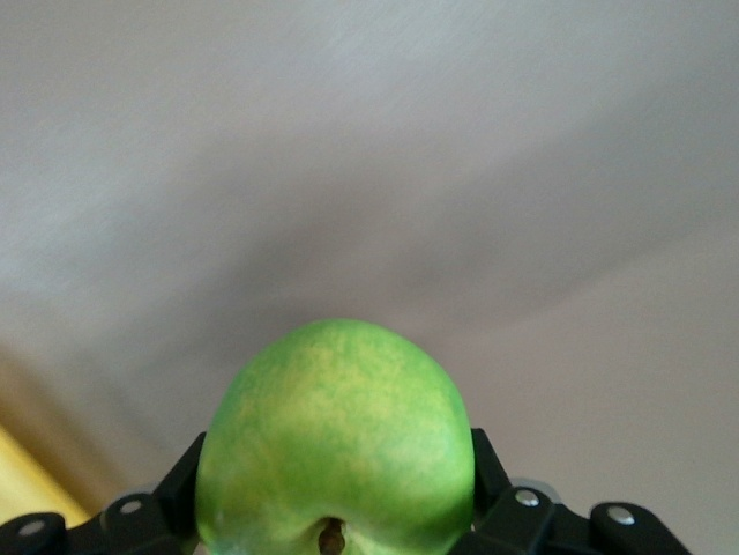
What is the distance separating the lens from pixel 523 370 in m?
0.268

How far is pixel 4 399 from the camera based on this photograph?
10.35 inches

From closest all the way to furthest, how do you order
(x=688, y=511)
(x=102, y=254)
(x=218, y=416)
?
(x=218, y=416)
(x=102, y=254)
(x=688, y=511)

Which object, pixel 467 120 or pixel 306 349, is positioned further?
pixel 467 120

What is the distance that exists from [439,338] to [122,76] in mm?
205

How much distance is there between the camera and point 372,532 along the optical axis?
0.355 feet

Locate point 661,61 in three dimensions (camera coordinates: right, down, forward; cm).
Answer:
(13.5, -10.1, 20.6)

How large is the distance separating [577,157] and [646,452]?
0.207 metres

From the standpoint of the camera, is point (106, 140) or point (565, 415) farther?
point (565, 415)

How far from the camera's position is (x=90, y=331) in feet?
0.815

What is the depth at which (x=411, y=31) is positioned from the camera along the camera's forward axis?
0.650 feet

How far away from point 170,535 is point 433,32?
0.207m

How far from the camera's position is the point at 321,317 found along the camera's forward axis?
249 millimetres

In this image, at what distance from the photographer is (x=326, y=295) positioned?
0.803ft

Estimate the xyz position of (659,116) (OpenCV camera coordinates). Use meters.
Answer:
(0.140, -0.079, 0.215)

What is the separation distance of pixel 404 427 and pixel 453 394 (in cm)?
2.7

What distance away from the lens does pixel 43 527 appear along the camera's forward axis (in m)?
0.098

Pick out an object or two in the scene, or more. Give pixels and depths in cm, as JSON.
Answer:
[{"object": "round green apple", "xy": [334, 446], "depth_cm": 10.5}]
